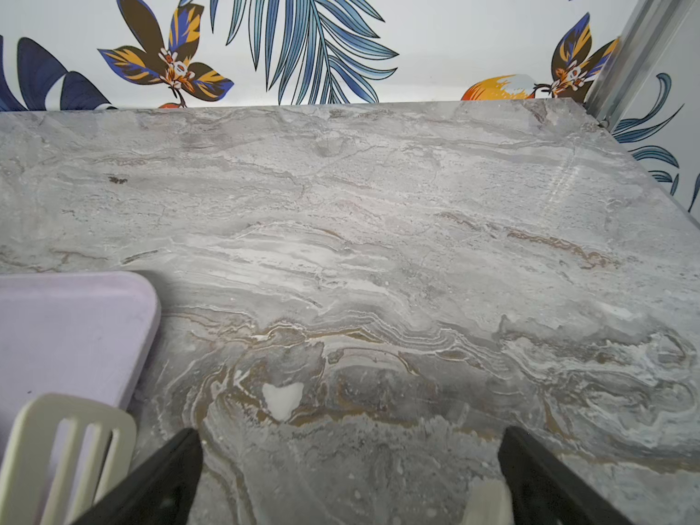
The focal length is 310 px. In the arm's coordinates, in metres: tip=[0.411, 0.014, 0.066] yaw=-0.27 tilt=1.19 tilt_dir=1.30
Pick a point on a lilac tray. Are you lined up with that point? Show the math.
Lilac tray: at (26, 336)
Where the gripper would land if lowered straight down: (367, 482)
Offset right in the picture ≈ -0.192 m
Offset up in the picture ≈ 0.064 m
Picture right, in the arm's axes = (cos(yaw), sin(yaw)) = (cos(-0.27), sin(-0.27)) = (0.964, -0.267)
Picture up, in the arm's axes = (-sin(yaw), cos(yaw)) = (0.267, 0.964)
Move = offset right × picture right + offset up × picture up = -0.192 × (0.964, -0.267) + 0.064 × (0.267, 0.964) = (-0.168, 0.113) m
Goal = tip + move = (0.411, 0.014) + (-0.168, 0.113) = (0.243, 0.127) m
Length of the move = √((-0.168)² + 0.113²) = 0.202 m
Lined up (within 0.02 m)? 0.202 ≥ 0.02, so no
